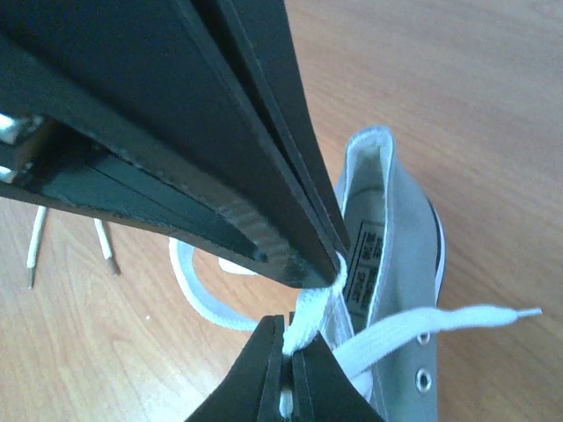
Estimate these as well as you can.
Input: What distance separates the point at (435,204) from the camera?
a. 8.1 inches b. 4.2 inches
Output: a. 8.1 inches
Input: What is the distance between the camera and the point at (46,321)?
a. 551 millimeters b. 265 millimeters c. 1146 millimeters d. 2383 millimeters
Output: b. 265 millimeters
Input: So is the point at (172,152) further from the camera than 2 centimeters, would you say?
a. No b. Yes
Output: b. Yes
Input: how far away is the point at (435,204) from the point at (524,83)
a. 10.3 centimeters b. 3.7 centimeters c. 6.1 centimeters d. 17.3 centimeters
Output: a. 10.3 centimeters
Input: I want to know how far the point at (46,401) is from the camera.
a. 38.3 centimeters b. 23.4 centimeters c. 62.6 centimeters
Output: b. 23.4 centimeters
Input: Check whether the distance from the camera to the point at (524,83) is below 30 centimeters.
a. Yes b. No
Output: a. Yes
